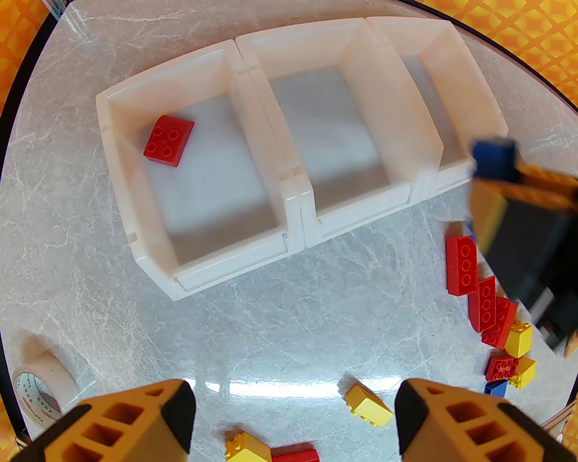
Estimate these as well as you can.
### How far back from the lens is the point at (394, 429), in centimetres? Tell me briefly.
The camera sees the point at (394, 429) at a depth of 30.2 centimeters.

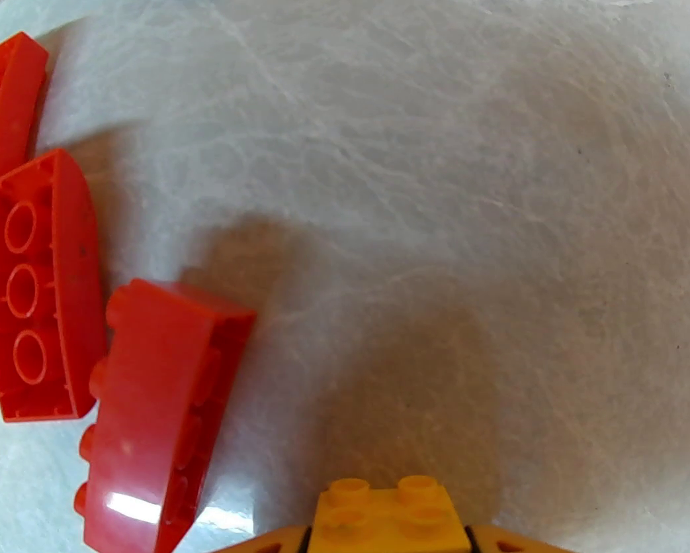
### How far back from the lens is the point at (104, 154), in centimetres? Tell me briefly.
The camera sees the point at (104, 154) at a depth of 11.2 centimeters.

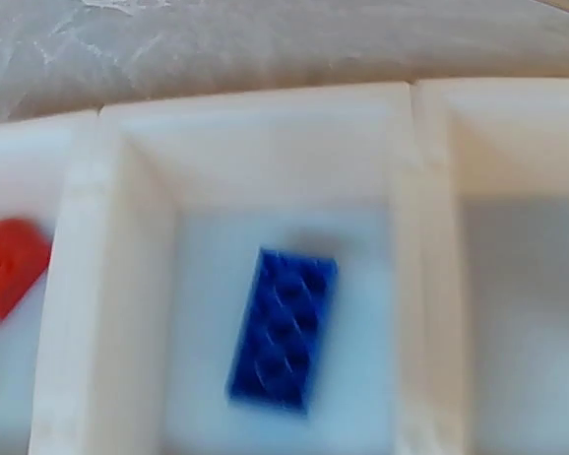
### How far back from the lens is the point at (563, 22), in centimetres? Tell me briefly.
The camera sees the point at (563, 22) at a depth of 33.7 centimeters.

